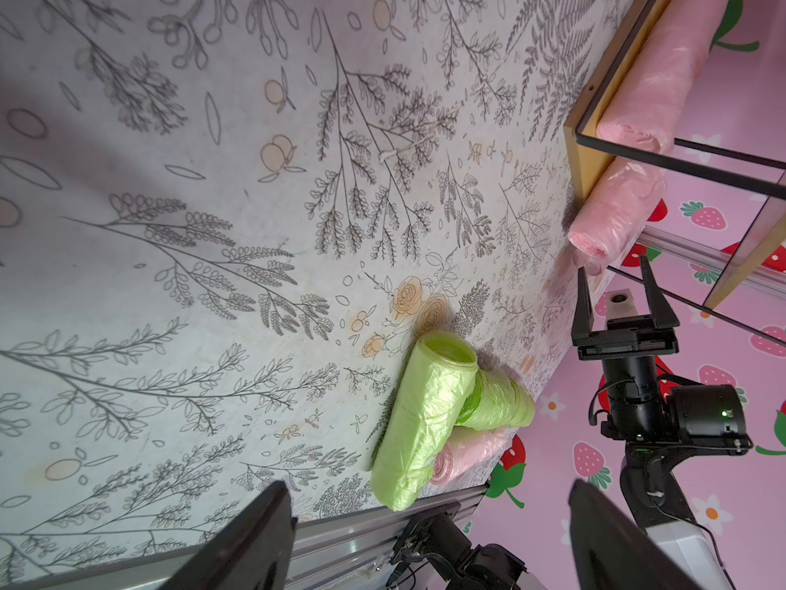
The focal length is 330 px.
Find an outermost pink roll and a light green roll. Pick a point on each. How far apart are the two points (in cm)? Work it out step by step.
Outermost pink roll: at (643, 111), depth ≈ 27.8 cm
Light green roll: at (436, 384), depth ≈ 23.7 cm
Difference across the image ≈ 27.0 cm
Depth difference = 27.8 - 23.7 = 4.1 cm
Distance = √(difference across the image² + depth difference²) = √(27.0² + 4.1²) = 27.3 cm
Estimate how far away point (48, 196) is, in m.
0.089
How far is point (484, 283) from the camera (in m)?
0.298
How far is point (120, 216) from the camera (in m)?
0.101
